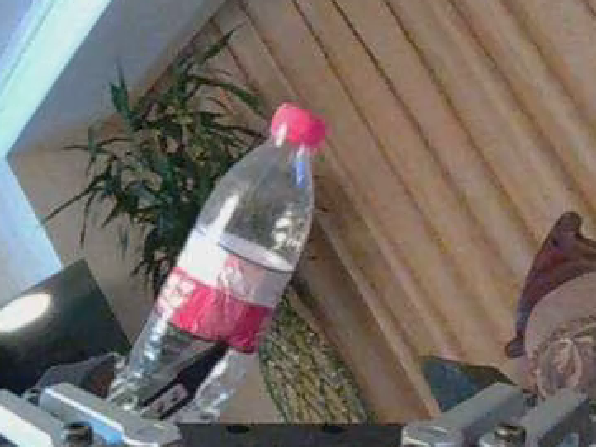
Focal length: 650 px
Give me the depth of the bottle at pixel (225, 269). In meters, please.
Approximately 0.37 m.
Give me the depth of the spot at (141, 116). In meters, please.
Approximately 2.53 m.
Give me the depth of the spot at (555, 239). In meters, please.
Approximately 1.82 m.
